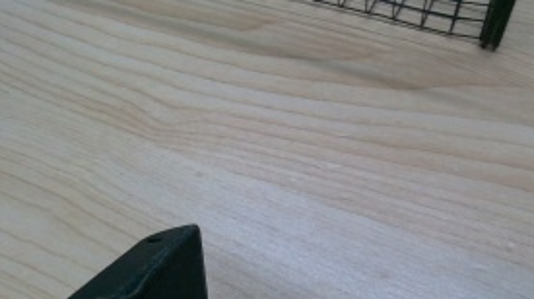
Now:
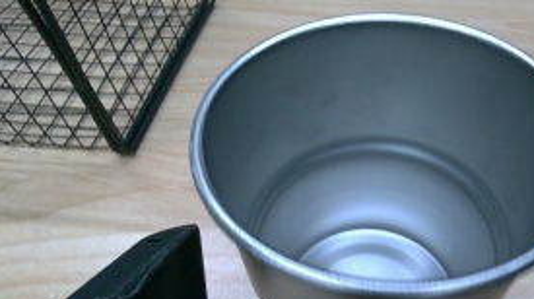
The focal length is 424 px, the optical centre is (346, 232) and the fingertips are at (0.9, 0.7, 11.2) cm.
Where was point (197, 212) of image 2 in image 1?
out of view
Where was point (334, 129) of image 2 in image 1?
out of view
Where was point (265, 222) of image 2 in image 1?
out of view
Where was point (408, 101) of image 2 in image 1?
out of view
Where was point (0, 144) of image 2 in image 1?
[354, 14]
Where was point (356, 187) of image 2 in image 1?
out of view
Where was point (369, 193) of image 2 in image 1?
out of view
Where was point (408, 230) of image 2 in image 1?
out of view
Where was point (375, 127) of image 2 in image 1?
out of view
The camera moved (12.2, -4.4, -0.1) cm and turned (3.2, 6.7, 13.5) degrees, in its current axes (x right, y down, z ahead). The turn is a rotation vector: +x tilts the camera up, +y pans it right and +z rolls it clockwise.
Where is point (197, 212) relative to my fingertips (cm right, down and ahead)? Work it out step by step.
In image 1: out of view, so can't triangulate
Estimated depth ~ 17.6 cm
Right of the camera = (x - centre x) * depth / focal length = (197 - 346) * 17.6 / 424 = -6.2 cm
Down from the camera = (y - centre y) * depth / focal length = (212 - 232) * 17.6 / 424 = -0.8 cm
From the fingertips = (right, down, depth) - fingertips = (-6.2, -0.8, 17.6) - (0.9, 0.7, 11.2) = (-7.1, -1.5, 6.4) cm
Between the fingers? no
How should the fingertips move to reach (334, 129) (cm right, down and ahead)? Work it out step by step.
In image 1: out of view, so can't triangulate
Estimated depth ~ 12.1 cm
Right of the camera = (x - centre x) * depth / focal length = (334 - 346) * 12.1 / 424 = -0.3 cm
Down from the camera = (y - centre y) * depth / focal length = (129 - 232) * 12.1 / 424 = -2.9 cm
From the fingertips = (right, down, depth) - fingertips = (-0.3, -2.9, 12.1) - (0.9, 0.7, 11.2) = (-1.2, -3.6, 0.9) cm
Between the fingers? no
